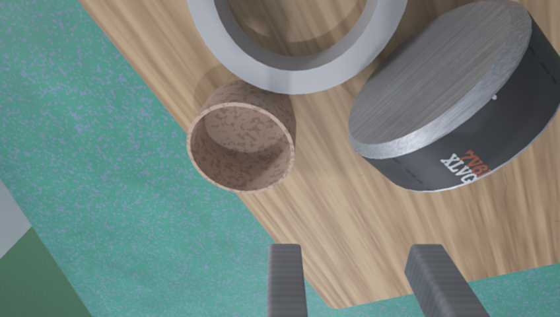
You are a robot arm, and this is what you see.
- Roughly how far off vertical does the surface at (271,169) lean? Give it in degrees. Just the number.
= 1
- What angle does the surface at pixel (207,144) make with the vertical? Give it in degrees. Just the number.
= 1
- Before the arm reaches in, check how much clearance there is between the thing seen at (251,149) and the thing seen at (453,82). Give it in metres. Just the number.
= 0.031
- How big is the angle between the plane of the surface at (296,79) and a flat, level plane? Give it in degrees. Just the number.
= 0
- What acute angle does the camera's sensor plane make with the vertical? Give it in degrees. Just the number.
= 54
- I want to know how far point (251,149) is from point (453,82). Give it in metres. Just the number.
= 0.135
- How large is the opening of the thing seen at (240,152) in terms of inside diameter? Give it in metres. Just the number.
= 0.060
